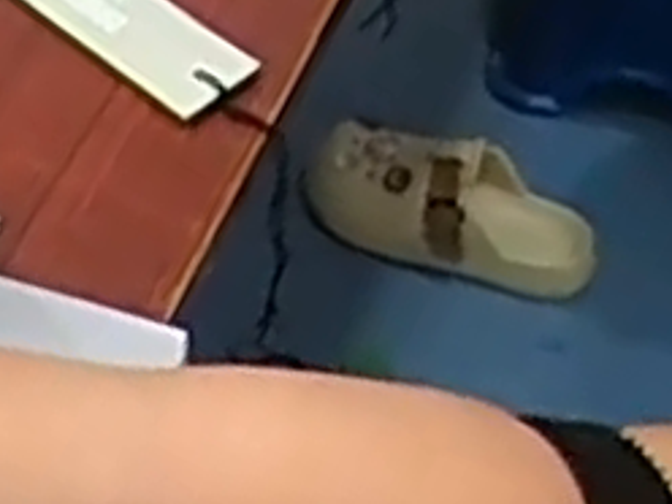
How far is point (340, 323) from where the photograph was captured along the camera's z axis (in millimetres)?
1425

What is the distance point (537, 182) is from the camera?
1.510m

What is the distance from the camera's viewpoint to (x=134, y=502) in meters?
0.247

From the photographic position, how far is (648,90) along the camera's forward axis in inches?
62.28

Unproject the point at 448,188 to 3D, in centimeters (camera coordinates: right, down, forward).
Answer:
(8.9, -5.1, 139.9)

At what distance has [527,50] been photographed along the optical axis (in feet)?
5.132

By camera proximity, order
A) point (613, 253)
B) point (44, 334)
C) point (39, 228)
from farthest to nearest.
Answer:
1. point (613, 253)
2. point (39, 228)
3. point (44, 334)

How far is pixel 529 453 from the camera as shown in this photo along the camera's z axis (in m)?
0.299

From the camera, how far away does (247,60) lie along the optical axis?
0.536 meters

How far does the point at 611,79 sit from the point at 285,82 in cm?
107.9

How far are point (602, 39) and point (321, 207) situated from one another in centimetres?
28.9

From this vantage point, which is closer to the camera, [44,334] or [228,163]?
[44,334]

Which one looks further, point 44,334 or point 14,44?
point 14,44

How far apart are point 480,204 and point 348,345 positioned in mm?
166

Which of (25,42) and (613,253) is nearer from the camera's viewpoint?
(25,42)

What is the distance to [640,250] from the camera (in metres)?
1.489

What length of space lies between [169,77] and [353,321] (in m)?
0.913

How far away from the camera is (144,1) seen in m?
0.556

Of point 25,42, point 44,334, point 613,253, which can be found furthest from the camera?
point 613,253

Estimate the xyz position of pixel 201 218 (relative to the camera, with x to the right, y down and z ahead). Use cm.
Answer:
(-3.9, -1.0, 49.7)

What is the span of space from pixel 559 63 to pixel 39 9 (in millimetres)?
1056

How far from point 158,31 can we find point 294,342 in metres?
0.859

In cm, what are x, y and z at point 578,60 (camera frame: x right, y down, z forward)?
(21.4, -17.0, 156.5)
